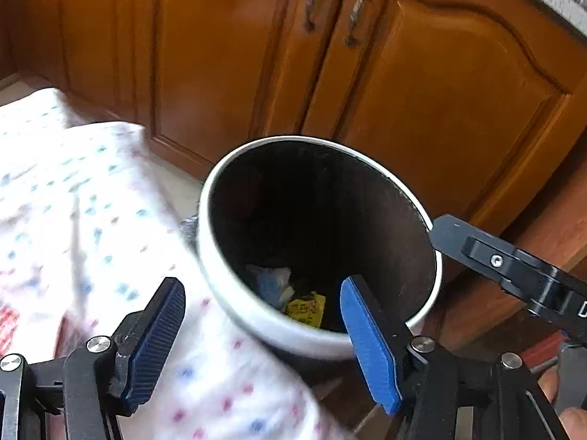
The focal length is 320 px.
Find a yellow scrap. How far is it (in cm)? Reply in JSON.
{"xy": [306, 310], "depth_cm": 36.2}
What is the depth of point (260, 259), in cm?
38.7
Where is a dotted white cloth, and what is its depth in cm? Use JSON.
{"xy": [76, 212], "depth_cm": 22.9}
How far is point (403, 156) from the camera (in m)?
0.527
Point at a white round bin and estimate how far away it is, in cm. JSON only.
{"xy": [218, 274], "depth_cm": 19.4}
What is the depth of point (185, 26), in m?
0.578
